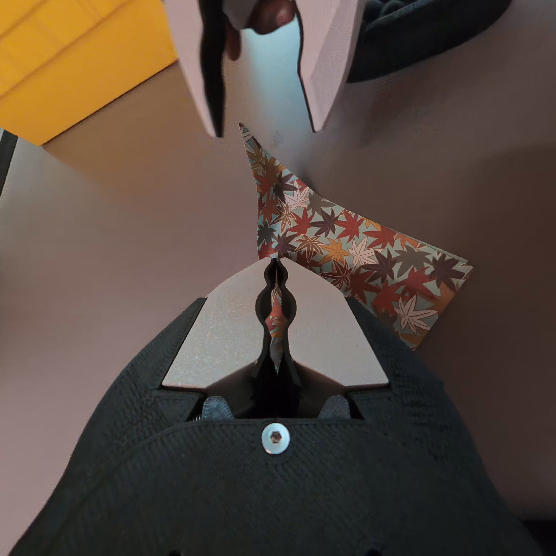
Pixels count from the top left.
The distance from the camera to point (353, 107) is 0.160 metres.
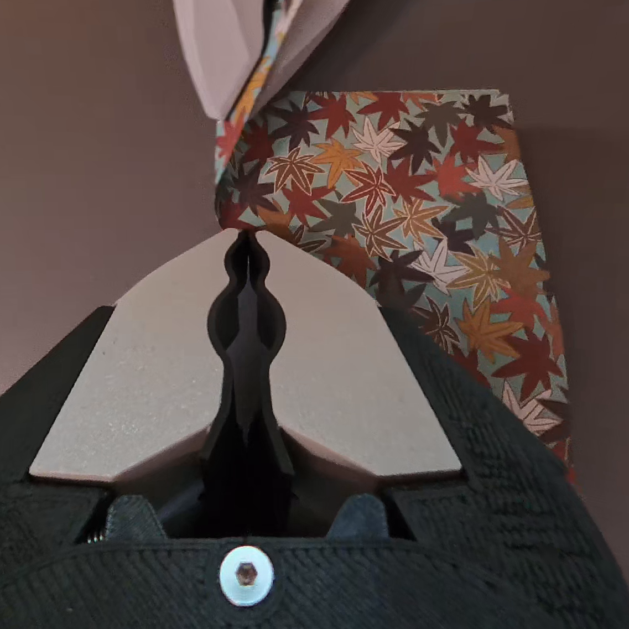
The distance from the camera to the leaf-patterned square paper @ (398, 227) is 0.151 metres.
